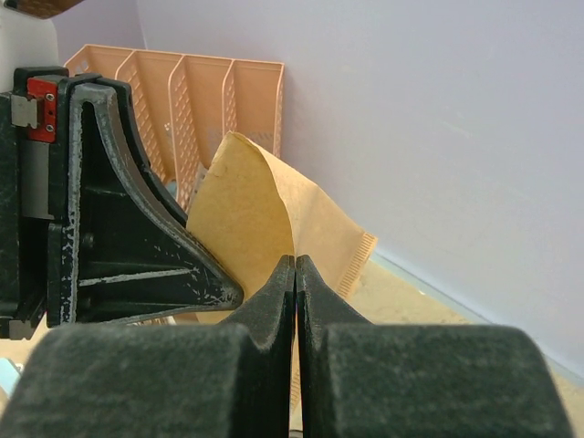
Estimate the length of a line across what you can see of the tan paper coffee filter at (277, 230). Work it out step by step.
Real span ~ 5.9 cm
Endpoints: (242, 284), (310, 180)
Span in the image = sqrt((310 - 242)**2 + (284 - 180)**2) = 124 px
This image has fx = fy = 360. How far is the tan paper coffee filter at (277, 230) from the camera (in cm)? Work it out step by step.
Distance = focal length * real span / span in the image = 360 * 5.9 / 124 = 17.1 cm
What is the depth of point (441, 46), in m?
0.43
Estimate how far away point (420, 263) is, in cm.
64.5
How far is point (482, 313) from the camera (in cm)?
61.4
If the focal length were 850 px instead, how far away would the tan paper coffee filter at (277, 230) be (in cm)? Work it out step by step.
Distance = focal length * real span / span in the image = 850 * 5.9 / 124 = 40.4 cm
